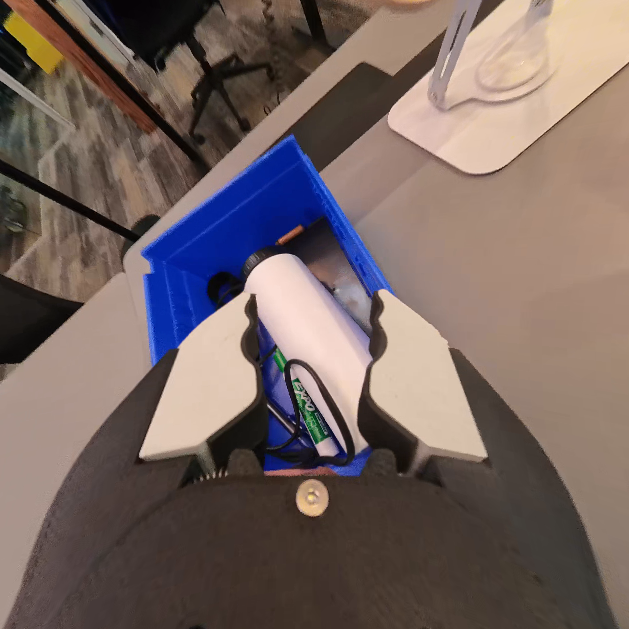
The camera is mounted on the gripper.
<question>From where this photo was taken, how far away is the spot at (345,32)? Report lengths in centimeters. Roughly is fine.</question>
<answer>152 centimeters</answer>
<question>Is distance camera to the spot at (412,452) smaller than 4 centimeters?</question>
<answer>no</answer>
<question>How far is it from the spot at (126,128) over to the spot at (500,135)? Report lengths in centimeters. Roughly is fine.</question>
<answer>311 centimeters</answer>
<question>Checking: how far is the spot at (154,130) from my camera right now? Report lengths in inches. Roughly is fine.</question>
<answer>82 inches</answer>
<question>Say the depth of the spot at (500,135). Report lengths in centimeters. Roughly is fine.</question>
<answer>27 centimeters</answer>
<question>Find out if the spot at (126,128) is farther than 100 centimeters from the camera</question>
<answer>yes</answer>
